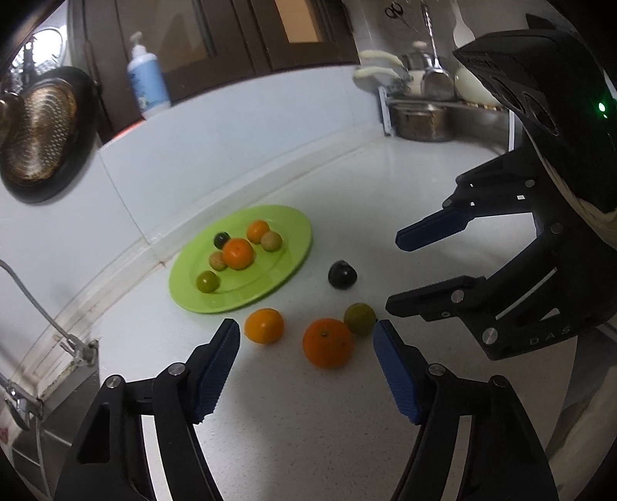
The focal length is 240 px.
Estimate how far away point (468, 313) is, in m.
0.08
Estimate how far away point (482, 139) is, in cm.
52.7
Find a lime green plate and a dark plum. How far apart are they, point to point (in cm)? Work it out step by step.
Lime green plate: at (292, 246), depth: about 29.5 cm
Dark plum: at (341, 274), depth: about 22.9 cm
Difference across the image: about 6.0 cm
Depth difference = 29.5 - 22.9 = 6.6 cm
Straight-line distance = sqrt(difference across the image^2 + depth difference^2) = sqrt(6.0^2 + 6.6^2) = 8.9 cm
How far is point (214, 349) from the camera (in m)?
0.09
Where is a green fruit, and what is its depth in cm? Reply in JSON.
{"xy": [359, 318], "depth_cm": 18.6}
